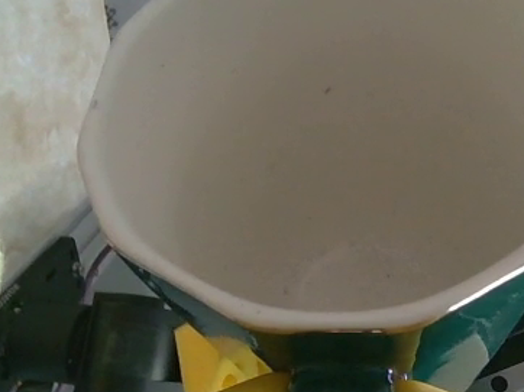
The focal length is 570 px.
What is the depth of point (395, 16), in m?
0.123
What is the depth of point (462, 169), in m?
0.136
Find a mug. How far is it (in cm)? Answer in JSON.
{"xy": [345, 146], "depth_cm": 14.6}
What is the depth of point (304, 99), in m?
0.135
